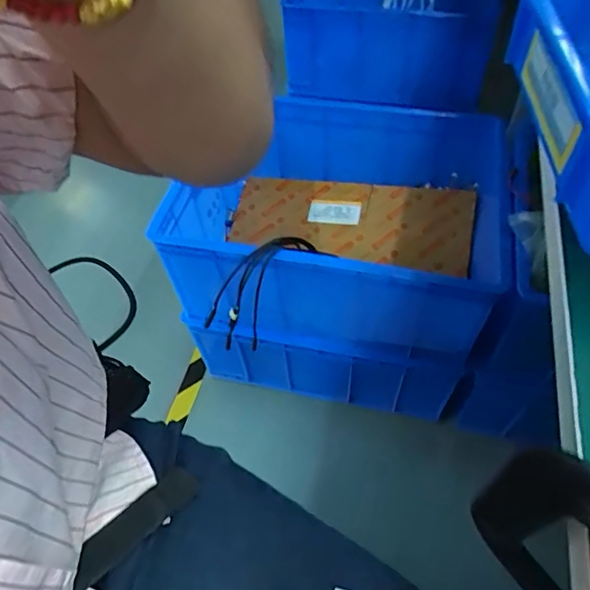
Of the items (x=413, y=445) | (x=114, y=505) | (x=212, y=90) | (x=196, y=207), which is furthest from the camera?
(x=413, y=445)

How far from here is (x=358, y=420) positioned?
3.326 ft

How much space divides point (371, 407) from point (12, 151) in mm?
879

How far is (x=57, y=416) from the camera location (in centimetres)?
28.0

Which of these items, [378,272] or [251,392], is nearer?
[378,272]

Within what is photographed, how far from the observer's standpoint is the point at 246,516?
0.346 meters

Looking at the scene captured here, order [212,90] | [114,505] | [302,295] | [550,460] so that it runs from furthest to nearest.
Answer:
[302,295] > [114,505] > [550,460] > [212,90]

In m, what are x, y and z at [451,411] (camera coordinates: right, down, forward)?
(0.296, 0.221, 0.930)

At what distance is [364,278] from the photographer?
703mm

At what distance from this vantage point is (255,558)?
1.042 ft

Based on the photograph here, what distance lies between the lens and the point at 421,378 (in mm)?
885

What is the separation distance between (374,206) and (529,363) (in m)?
0.387

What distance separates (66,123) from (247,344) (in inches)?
27.89

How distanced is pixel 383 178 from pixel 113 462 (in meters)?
0.924

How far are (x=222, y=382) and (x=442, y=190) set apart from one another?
2.005ft

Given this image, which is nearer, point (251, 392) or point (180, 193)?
point (180, 193)

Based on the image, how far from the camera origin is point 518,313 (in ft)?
2.249

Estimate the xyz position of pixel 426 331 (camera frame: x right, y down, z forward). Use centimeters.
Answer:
(20.9, 5.8, 78.1)

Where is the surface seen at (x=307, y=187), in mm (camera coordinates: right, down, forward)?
(26, -220, 1002)

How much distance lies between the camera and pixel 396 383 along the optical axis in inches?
36.30

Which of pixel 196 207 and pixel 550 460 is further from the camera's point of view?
pixel 196 207

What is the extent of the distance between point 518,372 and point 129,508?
64.0cm

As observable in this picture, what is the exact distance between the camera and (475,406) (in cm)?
87.9
